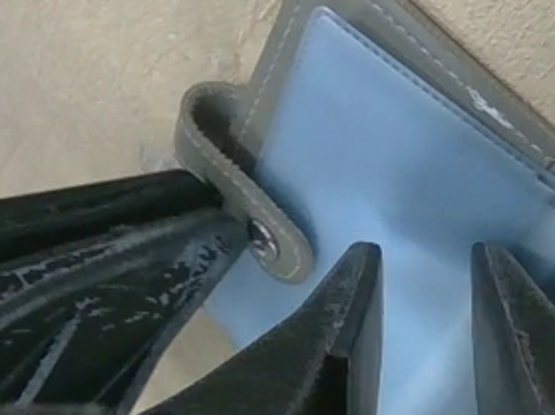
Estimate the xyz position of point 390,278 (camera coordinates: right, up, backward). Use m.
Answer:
(0.022, -0.014, -0.167)

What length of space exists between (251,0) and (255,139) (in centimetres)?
2.9

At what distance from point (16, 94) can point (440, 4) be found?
15.2cm

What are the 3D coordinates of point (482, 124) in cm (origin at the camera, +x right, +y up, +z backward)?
(3.4, 1.4, -14.0)

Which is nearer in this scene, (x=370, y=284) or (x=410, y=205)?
(x=370, y=284)

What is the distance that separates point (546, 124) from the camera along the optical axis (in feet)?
0.434

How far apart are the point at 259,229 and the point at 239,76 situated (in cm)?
3.2

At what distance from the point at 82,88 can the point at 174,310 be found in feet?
0.259

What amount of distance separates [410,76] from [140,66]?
0.082 metres

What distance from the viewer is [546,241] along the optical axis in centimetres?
13.8

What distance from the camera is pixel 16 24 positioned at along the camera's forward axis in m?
0.243

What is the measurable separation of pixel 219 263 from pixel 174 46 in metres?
0.051

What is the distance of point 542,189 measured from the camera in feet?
0.443

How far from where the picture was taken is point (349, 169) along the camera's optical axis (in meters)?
0.166

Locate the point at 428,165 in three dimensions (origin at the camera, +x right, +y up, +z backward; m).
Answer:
(0.027, 0.007, -0.151)

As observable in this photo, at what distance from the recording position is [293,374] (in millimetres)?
89

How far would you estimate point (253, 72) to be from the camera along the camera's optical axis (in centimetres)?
17.9

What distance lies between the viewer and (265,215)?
18.0 centimetres

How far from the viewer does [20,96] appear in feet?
0.838
